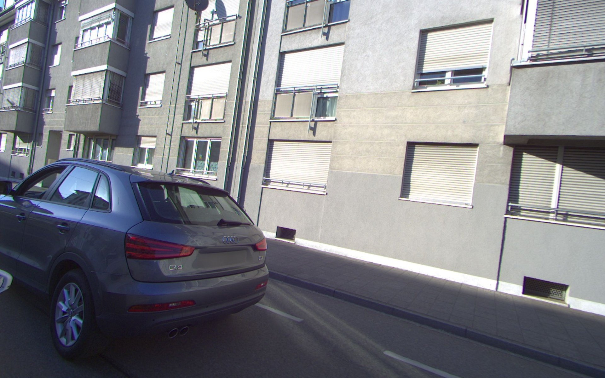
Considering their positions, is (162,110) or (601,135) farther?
(162,110)

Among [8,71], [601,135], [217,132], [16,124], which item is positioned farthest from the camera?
[8,71]

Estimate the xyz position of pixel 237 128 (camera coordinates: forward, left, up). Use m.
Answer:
(10.67, 2.29, 2.27)

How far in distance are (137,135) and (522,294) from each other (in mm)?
14809

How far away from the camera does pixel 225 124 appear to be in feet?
36.0

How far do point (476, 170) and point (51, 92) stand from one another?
2377 centimetres

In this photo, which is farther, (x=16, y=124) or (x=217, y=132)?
(x=16, y=124)

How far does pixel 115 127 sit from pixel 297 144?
10.1 meters

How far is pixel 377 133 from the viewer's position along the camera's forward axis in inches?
317

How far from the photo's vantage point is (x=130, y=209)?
100 inches

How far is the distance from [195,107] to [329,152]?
6039 millimetres

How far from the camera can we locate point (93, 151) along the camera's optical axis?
16.1 m

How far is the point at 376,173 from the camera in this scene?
8.01 metres

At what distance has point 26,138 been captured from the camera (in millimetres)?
20892

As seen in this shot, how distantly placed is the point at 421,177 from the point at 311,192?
3.01m

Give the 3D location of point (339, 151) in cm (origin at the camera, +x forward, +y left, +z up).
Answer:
(858, -99, 122)

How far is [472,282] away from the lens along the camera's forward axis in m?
6.72

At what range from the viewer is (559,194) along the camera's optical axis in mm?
6146

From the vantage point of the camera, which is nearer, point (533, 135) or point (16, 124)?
point (533, 135)

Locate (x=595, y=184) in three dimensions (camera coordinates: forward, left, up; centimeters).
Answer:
(585, -549, 23)

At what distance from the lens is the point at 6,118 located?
66.8 ft

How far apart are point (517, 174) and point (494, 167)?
47cm

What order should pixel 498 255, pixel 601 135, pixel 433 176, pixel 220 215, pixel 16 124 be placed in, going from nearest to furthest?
pixel 220 215, pixel 601 135, pixel 498 255, pixel 433 176, pixel 16 124
